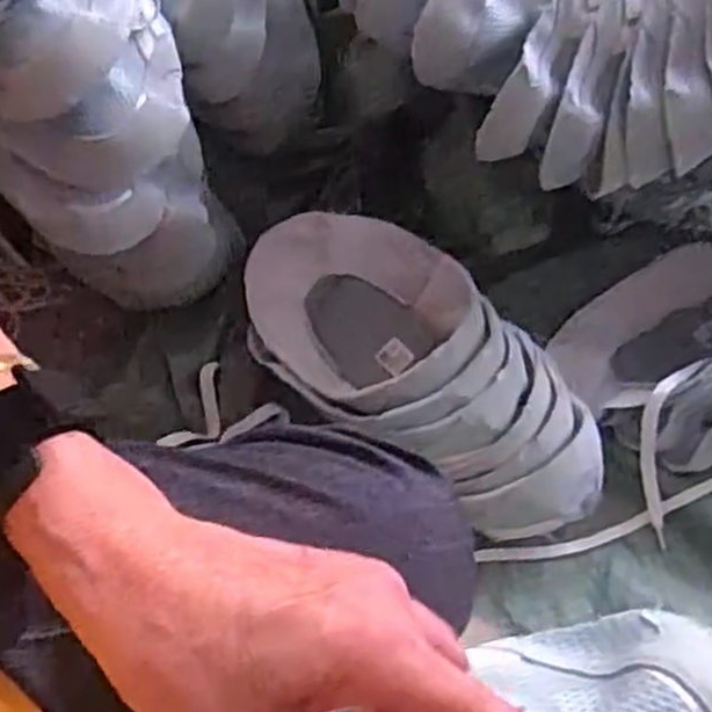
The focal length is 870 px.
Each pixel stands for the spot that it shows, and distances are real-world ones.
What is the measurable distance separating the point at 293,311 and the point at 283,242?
6.5cm

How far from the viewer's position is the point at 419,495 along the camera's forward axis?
15.37 inches

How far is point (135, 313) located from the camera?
827 millimetres

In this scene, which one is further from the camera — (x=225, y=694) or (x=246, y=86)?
(x=246, y=86)

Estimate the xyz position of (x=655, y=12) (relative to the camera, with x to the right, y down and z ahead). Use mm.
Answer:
(218, -251, 643)

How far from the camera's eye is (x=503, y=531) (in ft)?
2.438

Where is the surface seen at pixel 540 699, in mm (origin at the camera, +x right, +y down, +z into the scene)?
(71, 132, 342)

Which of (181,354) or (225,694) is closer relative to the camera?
(225,694)

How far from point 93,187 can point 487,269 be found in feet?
1.442

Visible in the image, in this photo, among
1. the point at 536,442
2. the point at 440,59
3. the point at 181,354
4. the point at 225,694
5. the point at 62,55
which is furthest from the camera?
the point at 181,354

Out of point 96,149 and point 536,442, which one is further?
point 536,442

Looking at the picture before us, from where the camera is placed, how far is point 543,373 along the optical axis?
30.04 inches

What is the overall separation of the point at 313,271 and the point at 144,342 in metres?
0.177

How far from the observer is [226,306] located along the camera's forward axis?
82.3cm

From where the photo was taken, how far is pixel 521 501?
0.730 meters

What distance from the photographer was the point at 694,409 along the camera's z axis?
794mm

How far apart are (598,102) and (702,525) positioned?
1.310 feet

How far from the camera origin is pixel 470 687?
25.2 centimetres

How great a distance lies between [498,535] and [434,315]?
0.194 metres

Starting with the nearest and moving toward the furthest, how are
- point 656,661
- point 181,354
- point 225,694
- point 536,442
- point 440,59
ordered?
point 225,694, point 656,661, point 440,59, point 536,442, point 181,354

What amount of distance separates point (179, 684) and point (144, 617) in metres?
0.020

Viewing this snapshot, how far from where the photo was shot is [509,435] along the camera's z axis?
0.719m

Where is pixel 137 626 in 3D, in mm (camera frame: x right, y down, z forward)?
(-61, 75, 240)
